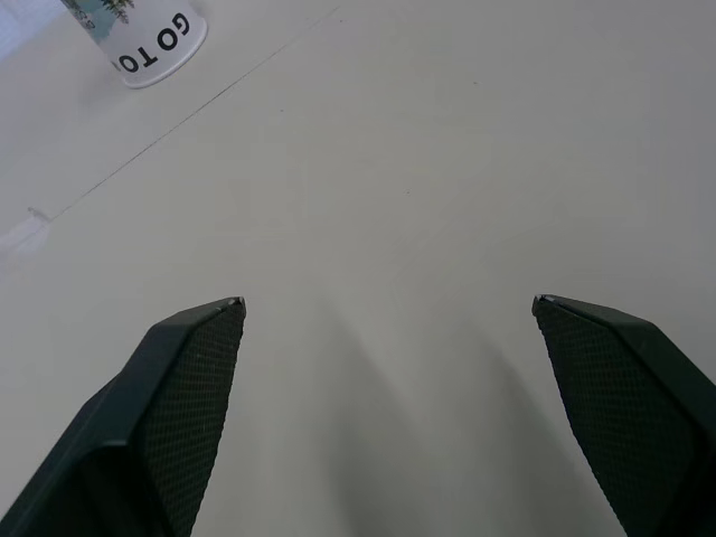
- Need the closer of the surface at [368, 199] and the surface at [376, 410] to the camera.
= surface at [376, 410]
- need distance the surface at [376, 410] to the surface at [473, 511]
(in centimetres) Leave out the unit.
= 3.8
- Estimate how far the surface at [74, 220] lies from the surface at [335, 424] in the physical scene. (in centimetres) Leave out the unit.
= 22.8
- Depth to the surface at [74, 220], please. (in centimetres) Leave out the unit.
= 26.7
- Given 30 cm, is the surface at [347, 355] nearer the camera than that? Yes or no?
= Yes
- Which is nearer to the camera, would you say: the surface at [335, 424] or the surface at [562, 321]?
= surface at [562, 321]
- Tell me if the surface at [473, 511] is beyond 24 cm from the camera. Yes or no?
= No
